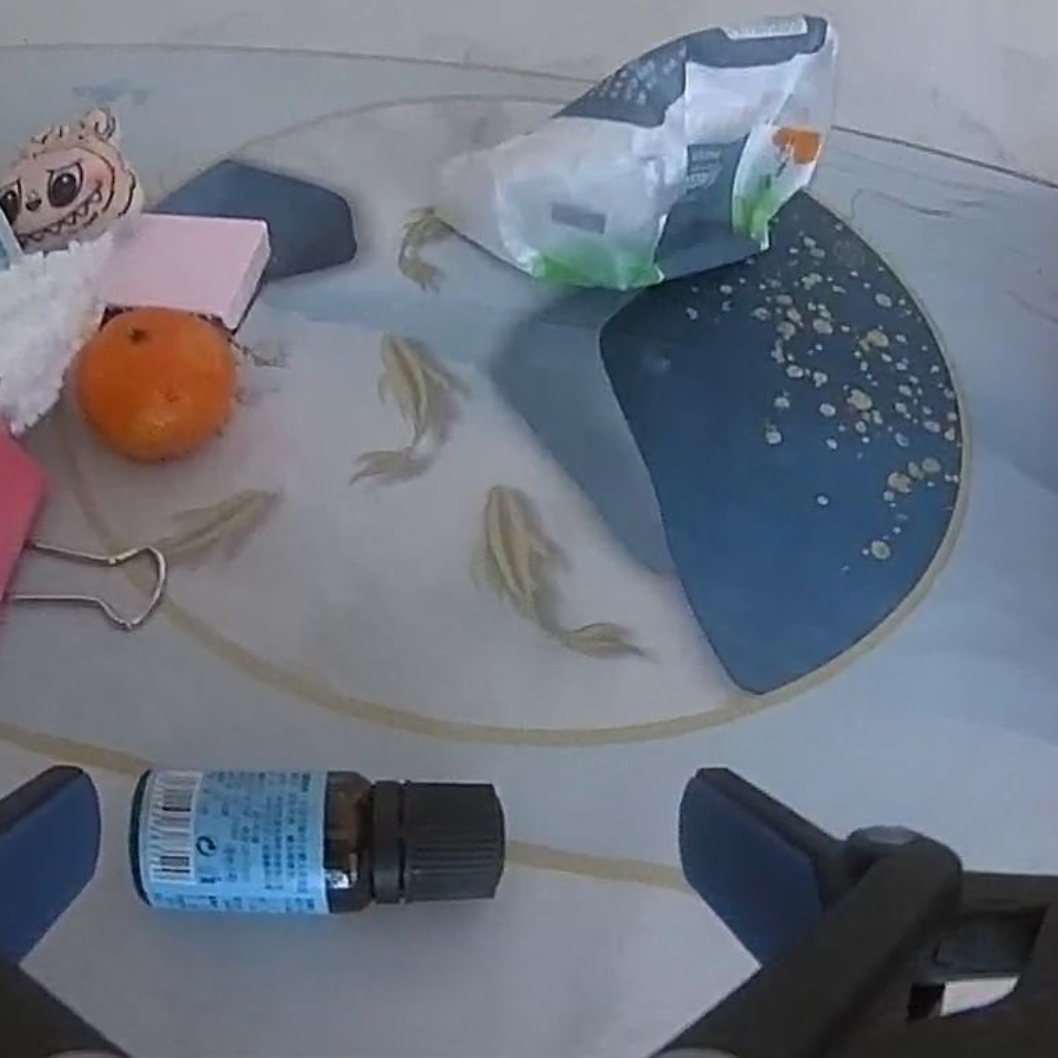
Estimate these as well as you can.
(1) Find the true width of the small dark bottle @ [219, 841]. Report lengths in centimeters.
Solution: 2.4 centimeters
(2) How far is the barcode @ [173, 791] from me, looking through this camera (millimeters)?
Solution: 166 millimeters
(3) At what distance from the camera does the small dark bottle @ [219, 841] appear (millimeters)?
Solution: 161 millimeters
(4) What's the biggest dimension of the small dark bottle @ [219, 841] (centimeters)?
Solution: 6.1 centimeters
